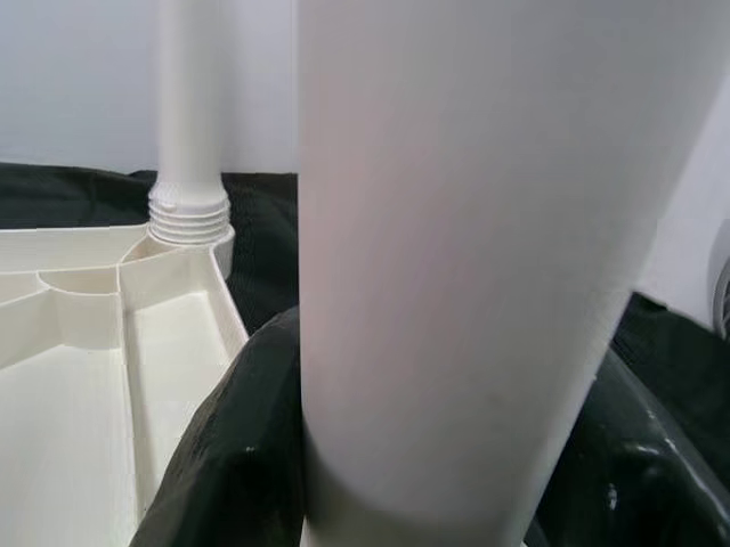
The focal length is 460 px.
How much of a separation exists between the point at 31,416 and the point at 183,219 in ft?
0.594

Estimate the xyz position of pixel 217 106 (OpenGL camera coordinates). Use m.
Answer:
(-0.121, 0.133, -0.374)

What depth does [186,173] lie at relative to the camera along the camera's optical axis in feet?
1.257

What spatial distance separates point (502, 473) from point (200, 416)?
0.040 meters

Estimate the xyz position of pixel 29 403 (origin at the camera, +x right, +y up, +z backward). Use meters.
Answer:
(-0.191, -0.077, -0.260)

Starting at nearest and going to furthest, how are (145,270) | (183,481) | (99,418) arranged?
1. (183,481)
2. (99,418)
3. (145,270)

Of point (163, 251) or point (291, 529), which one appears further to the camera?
point (163, 251)

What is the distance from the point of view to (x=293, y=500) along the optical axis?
0.197 feet

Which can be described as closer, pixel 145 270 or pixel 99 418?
pixel 99 418

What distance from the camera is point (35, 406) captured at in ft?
0.854

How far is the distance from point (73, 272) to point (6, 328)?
5.2 centimetres

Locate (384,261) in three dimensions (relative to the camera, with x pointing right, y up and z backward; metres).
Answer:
(0.002, 0.001, -0.051)

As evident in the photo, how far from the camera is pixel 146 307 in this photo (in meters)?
0.356

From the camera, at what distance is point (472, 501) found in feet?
0.191

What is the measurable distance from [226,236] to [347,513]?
14.33 inches

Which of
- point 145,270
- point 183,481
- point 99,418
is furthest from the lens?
point 145,270

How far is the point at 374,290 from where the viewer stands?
52 mm

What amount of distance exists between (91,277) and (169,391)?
0.333 ft

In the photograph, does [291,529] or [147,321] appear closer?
[291,529]

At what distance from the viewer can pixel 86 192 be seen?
526 mm

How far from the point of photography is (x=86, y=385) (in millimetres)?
279

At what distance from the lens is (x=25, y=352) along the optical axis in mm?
288

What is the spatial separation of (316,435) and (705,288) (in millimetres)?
466
